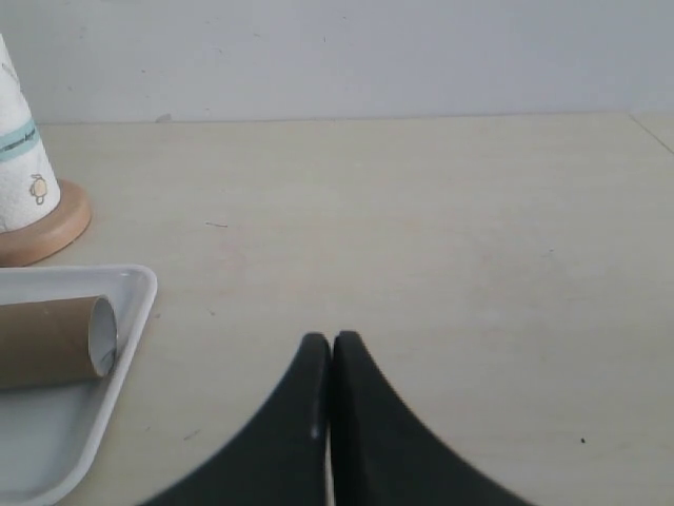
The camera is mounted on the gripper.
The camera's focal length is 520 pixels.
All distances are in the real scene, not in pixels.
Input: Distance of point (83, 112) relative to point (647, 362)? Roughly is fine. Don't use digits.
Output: six hundred sixty-one millimetres
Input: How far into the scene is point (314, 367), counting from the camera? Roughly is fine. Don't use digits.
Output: ninety-seven millimetres
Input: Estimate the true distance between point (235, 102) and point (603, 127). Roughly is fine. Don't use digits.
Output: four hundred fifty-five millimetres
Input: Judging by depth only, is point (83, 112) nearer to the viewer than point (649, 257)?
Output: no
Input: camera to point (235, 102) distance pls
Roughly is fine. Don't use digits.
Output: six hundred sixty-one millimetres
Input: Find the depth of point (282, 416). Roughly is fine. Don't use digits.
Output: eighty millimetres
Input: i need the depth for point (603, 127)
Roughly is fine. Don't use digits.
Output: six hundred thirty-six millimetres
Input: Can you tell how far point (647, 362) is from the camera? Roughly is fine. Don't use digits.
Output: three hundred forty millimetres
